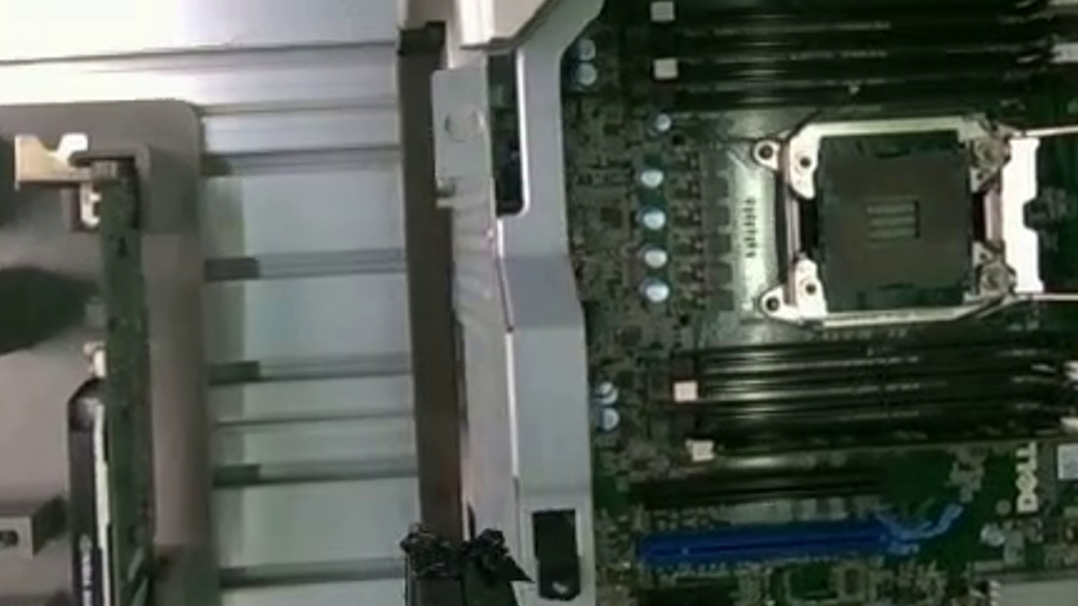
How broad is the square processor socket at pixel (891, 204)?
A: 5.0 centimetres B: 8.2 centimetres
B: 8.2 centimetres
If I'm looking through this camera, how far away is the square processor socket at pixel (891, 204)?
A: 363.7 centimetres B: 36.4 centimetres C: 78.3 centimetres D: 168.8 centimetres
B: 36.4 centimetres
